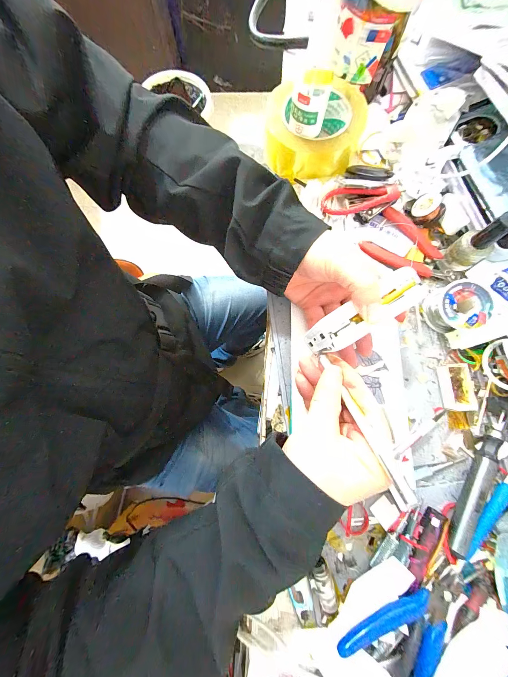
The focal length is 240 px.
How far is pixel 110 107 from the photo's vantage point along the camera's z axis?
20.4cm

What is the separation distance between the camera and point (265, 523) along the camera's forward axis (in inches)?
6.54

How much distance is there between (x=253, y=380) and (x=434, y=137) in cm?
84.8

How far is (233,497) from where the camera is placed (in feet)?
0.60

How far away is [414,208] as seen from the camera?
11.74 inches

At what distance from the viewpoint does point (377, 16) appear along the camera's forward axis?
0.26 metres

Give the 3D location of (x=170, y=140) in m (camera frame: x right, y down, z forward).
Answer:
(-0.076, -0.179, 0.220)

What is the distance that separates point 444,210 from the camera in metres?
0.29

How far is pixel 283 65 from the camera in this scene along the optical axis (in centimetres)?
40.1

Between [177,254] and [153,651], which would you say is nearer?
[153,651]

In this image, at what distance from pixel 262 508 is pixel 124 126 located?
0.33 m

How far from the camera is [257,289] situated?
0.58m

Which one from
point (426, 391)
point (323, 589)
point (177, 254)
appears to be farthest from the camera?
point (177, 254)

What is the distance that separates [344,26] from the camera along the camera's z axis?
279mm

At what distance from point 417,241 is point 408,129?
157 millimetres

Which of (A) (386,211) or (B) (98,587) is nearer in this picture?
(B) (98,587)

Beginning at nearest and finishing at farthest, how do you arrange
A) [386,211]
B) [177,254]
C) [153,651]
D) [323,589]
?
[153,651] → [323,589] → [386,211] → [177,254]

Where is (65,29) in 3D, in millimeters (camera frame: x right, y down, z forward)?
(-133, -218, 171)

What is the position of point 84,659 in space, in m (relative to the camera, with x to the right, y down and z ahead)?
(-0.110, 0.209, 0.158)

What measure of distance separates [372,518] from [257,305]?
1.468 ft

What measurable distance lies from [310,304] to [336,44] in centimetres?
32.7

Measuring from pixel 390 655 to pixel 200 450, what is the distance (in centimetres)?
34.9

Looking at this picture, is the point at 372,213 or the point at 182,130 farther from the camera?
the point at 372,213
